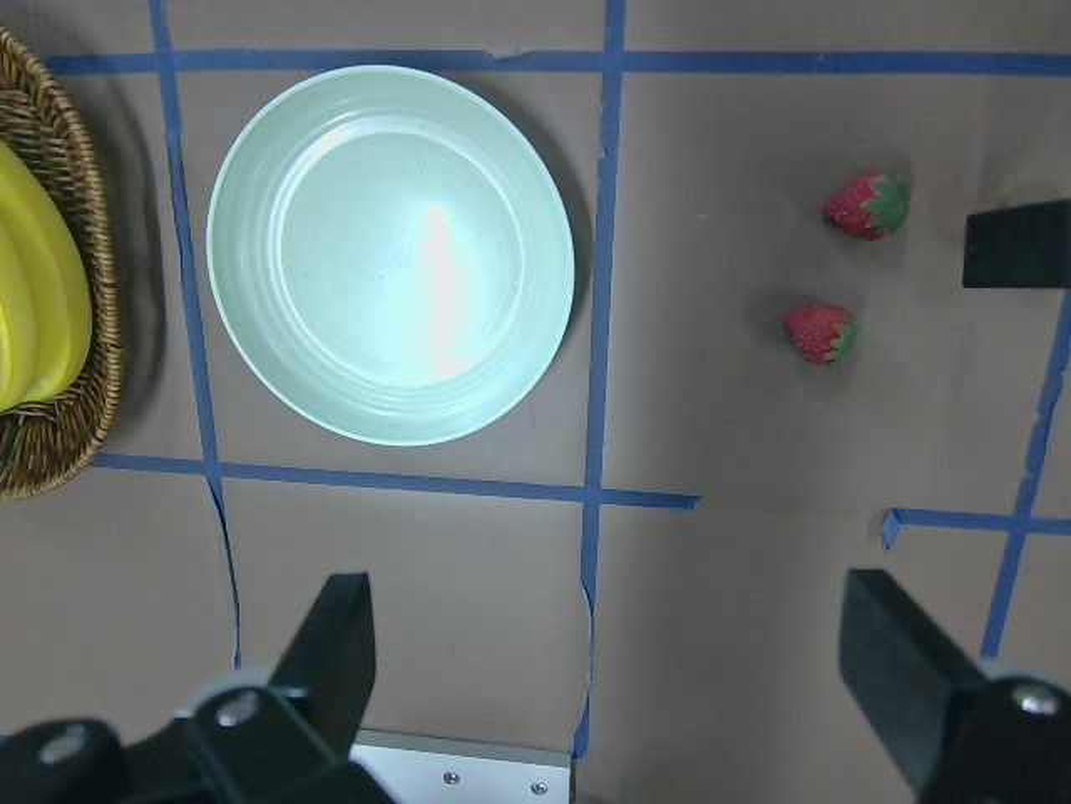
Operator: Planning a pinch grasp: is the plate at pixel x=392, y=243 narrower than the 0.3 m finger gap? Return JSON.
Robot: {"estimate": true}
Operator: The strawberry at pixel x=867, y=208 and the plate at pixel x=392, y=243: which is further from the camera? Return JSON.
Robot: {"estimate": "plate"}
